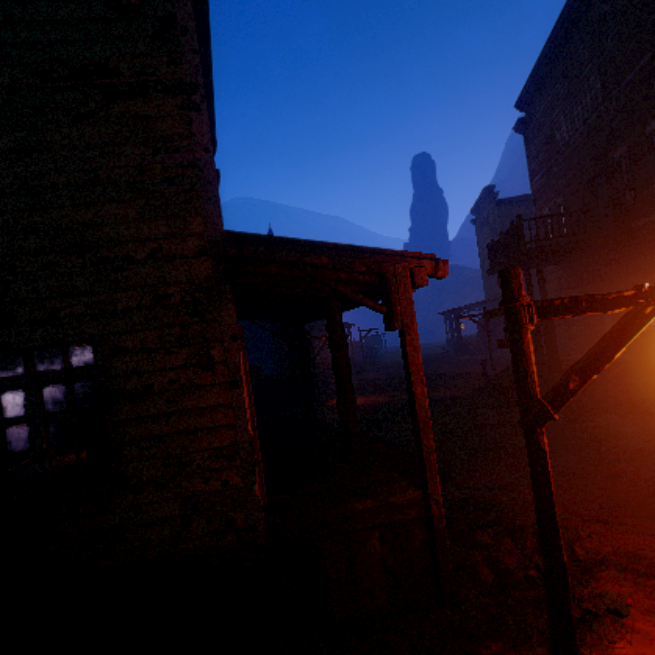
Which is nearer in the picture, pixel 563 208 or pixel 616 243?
pixel 616 243

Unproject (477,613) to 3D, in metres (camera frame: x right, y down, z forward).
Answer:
(1.48, 2.87, 5.09)

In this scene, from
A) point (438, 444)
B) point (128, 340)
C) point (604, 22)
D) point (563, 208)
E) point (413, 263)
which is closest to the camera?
point (128, 340)

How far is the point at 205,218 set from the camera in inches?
197

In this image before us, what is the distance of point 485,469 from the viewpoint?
10.1 m

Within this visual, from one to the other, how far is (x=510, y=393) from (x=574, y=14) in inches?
509

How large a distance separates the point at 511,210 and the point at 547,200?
1695 cm

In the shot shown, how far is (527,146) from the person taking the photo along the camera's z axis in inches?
999

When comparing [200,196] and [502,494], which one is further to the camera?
[502,494]

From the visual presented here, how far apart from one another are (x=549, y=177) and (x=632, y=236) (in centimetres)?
802

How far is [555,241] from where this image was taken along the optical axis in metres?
23.1

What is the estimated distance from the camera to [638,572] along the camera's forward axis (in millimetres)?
5702

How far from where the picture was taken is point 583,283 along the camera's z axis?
20.4m

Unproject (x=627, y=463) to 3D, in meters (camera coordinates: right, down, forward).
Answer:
(5.37, 2.46, 9.38)

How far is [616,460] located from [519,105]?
2041cm

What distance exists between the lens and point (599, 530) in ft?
22.4

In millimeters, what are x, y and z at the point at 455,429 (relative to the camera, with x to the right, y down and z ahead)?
(3453, 2799, 13963)

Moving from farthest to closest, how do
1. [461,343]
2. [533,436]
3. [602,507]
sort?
[461,343]
[602,507]
[533,436]

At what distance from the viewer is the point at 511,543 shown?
18.6ft

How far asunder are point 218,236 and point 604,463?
8.40 metres

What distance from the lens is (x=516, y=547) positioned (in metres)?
5.90

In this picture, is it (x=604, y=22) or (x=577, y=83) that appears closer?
(x=604, y=22)

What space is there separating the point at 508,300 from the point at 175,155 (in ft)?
11.4
